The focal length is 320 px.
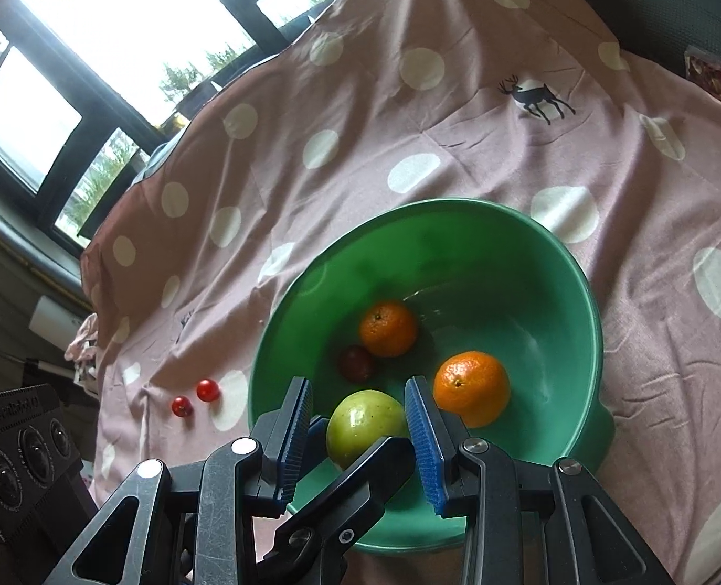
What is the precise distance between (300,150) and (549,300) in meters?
0.429

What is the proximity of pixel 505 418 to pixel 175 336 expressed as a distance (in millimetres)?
481

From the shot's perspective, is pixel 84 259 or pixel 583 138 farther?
pixel 84 259

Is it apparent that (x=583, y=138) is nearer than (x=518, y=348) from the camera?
No

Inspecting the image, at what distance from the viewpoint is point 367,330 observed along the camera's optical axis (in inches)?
8.95

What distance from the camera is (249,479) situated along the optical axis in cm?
6.9

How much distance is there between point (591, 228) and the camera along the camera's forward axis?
207 mm

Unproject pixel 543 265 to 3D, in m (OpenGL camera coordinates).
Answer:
(0.099, 0.015, -0.155)

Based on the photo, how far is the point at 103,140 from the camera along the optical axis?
82.8 cm

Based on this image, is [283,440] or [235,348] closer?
[283,440]

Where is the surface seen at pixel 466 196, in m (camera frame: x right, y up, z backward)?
(0.102, 0.093, -0.291)

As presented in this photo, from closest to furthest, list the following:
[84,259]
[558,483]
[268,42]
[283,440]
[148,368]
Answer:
[558,483], [283,440], [148,368], [84,259], [268,42]

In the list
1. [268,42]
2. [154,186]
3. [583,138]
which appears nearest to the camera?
[583,138]

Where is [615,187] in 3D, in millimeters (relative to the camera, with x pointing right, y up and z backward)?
(221, 93, -205)

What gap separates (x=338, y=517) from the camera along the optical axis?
0.075m

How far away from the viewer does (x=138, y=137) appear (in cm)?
88.8

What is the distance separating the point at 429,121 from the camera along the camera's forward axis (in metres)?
0.385

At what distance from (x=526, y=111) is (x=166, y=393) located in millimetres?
590

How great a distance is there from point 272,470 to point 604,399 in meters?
0.185

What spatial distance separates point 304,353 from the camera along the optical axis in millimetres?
240

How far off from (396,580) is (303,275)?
8.42 inches

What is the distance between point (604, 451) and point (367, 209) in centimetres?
32.2

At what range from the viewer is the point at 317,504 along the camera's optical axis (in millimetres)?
78
